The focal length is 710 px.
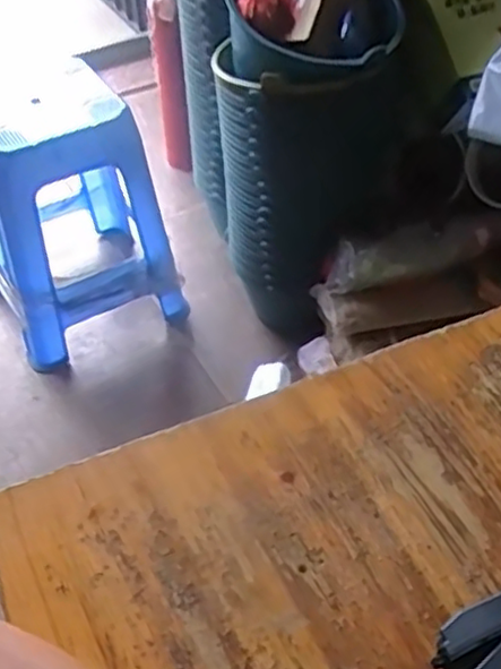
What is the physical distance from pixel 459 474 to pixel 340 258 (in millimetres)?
937

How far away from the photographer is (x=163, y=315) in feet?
5.240

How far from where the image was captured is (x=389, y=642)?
341 mm

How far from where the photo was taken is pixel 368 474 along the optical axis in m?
0.419

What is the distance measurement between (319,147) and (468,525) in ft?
3.253

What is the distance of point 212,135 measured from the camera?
5.180 feet

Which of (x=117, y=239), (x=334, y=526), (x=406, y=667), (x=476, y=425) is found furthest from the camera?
(x=117, y=239)

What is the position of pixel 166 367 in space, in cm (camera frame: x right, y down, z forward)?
(-17.5, 7.8, 152.3)

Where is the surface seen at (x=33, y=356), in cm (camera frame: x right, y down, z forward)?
(-44.2, 5.4, 148.6)

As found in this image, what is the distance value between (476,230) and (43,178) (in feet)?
2.514

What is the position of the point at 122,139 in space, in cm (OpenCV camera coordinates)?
(-22.2, -32.5, 135.4)

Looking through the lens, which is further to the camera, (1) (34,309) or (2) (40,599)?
(1) (34,309)

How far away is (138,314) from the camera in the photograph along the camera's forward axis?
154.5cm

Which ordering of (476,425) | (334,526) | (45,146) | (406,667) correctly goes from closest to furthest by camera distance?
(406,667) → (334,526) → (476,425) → (45,146)

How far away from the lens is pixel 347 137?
4.353 ft

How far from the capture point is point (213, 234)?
1.845 metres

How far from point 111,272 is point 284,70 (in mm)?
504

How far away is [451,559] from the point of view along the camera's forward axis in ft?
1.230

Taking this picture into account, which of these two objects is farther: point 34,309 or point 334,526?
point 34,309

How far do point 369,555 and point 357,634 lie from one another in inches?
1.88

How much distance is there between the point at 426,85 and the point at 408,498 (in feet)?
3.643

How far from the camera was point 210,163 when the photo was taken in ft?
5.445

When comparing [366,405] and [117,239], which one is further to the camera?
[117,239]
